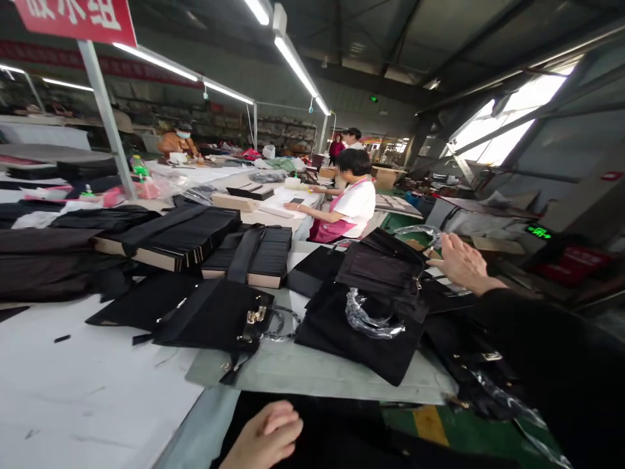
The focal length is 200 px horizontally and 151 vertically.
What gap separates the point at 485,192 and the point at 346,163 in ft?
14.722

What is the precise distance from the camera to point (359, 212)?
1269mm

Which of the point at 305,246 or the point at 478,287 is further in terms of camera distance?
the point at 305,246

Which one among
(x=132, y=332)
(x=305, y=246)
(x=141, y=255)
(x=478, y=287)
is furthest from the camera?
(x=305, y=246)

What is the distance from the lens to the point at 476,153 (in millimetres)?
5327

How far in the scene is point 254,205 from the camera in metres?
1.283

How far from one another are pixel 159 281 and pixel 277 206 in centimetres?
85.7

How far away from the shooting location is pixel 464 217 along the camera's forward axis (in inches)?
109.24

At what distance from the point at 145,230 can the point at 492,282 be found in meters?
0.888

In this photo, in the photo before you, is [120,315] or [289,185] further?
[289,185]

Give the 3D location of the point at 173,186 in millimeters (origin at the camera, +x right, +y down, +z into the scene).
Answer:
(-731, -341, 1085)

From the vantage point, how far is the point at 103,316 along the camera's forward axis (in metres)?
0.536

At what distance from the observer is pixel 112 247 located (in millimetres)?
569

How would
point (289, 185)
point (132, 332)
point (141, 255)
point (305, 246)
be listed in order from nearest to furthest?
point (132, 332) → point (141, 255) → point (305, 246) → point (289, 185)

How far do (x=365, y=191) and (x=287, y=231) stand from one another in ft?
2.156

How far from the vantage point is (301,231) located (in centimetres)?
111.9

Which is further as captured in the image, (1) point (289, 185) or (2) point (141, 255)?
(1) point (289, 185)

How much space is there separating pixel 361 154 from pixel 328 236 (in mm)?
737

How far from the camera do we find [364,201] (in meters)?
1.237

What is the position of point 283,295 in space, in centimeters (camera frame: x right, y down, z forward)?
(-8.9, 24.7, 64.0)

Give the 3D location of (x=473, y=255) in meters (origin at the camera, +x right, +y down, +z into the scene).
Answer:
(0.324, 0.054, 0.394)

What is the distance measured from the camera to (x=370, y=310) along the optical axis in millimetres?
545

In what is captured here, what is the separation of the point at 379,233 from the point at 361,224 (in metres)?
0.738
